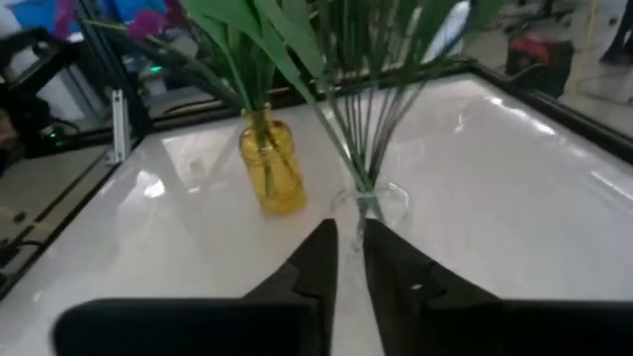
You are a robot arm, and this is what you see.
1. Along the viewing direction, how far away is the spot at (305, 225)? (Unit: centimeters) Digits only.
38
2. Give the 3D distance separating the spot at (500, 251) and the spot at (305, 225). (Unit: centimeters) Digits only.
21
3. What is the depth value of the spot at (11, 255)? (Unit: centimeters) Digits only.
41
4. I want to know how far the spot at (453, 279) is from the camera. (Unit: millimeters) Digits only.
66
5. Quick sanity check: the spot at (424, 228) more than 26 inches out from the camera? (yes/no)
no
